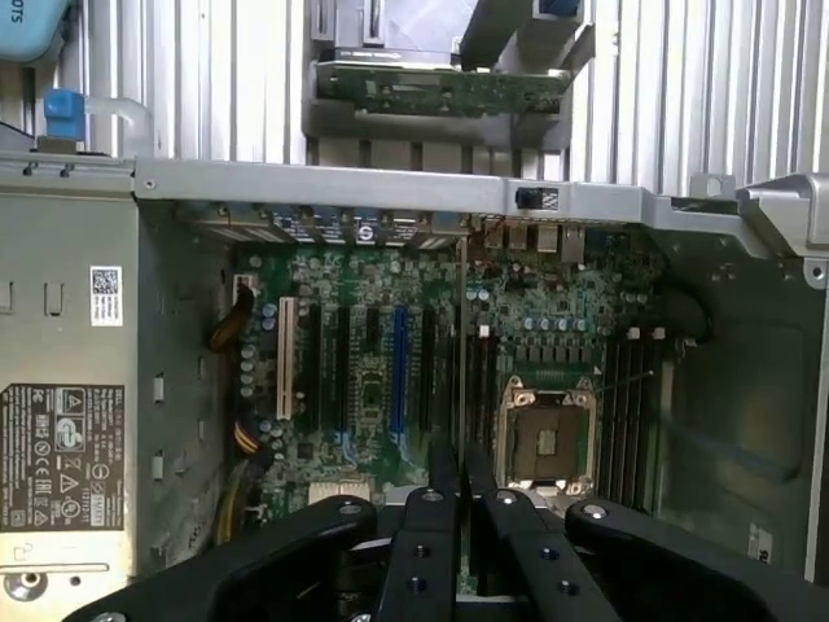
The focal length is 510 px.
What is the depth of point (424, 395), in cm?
37.9
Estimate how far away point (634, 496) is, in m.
0.405
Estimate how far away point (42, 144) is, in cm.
21.2
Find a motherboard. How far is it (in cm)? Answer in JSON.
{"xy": [376, 350], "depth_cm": 37.8}
